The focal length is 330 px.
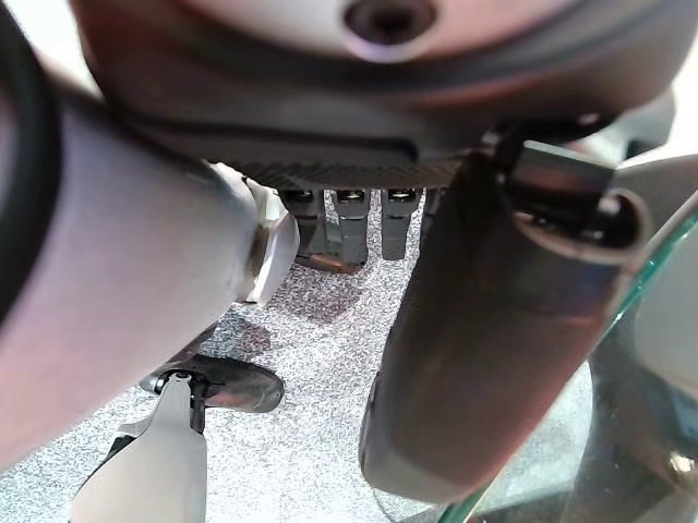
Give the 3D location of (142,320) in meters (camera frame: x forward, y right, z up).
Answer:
(0.078, -0.052, -0.011)

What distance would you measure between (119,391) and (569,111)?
0.368 ft

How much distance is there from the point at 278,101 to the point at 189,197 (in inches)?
1.78

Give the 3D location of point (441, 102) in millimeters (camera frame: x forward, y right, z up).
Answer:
(49, 11, 25)

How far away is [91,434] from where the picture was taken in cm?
53.0

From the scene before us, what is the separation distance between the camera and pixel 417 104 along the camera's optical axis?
1.94 inches

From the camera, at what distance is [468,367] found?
62 mm

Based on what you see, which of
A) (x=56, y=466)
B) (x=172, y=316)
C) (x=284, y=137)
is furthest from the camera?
(x=56, y=466)

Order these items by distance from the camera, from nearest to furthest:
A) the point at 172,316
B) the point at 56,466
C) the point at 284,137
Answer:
the point at 284,137
the point at 172,316
the point at 56,466

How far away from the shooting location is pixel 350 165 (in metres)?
0.066

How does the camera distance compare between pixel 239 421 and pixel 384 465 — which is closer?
pixel 384 465

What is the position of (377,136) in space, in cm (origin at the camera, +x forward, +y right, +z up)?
(5.6, 0.2, 2.4)

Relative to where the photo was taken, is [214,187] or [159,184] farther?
[214,187]

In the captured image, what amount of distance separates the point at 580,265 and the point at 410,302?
0.107 feet

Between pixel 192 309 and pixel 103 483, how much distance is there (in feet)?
0.797

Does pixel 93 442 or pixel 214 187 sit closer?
pixel 214 187

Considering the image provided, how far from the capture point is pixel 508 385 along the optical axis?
2.39 inches

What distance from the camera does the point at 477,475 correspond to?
0.267ft

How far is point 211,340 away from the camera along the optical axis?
0.519 metres

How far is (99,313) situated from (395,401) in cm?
6.5

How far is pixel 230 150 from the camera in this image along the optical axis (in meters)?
0.062

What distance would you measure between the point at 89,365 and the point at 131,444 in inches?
11.35

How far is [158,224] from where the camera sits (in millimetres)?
73
